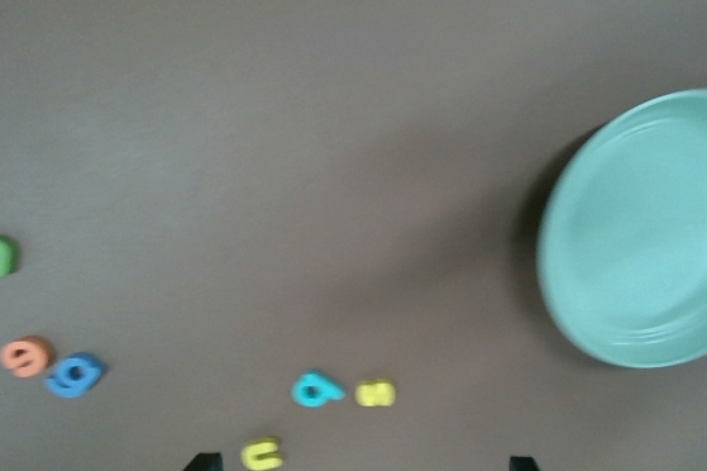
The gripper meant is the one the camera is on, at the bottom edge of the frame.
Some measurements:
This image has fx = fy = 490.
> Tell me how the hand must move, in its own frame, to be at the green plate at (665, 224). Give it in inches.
Move 8.3 inches right, 3.3 inches up and 8.3 inches forward.
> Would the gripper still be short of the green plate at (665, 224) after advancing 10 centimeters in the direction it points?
Yes
